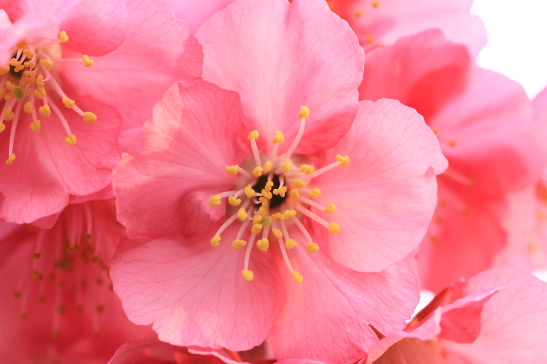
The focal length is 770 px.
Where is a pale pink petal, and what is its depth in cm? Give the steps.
Position in the image: (197, 292)
Edges: (110, 271), (278, 310)
Size in pixels = sqrt((278 - 110)^2 + (310 - 271)^2) = 172 px
True size: about 1.3 cm
Distance from the camera = focal length * true size / size in pixels = 770 * 1.3 / 172 = 5.8 cm
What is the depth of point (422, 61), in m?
0.068
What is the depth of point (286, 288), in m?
0.061
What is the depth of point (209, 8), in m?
0.065
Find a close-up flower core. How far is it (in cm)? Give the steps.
Position in the image: (274, 199)
Edges: (246, 278), (306, 108)
Size in pixels = sqrt((306 - 246)^2 + (278 - 108)^2) = 180 px
True size: about 1.4 cm
Distance from the camera = focal length * true size / size in pixels = 770 * 1.4 / 180 = 6.0 cm
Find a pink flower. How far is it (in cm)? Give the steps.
Position in the image: (466, 143)
Edges: (434, 30), (486, 268)
Size in pixels = sqrt((486 - 434)^2 + (268 - 30)^2) = 244 px
True size: about 2.4 cm
Distance from the camera = focal length * true size / size in pixels = 770 * 2.4 / 244 = 7.6 cm
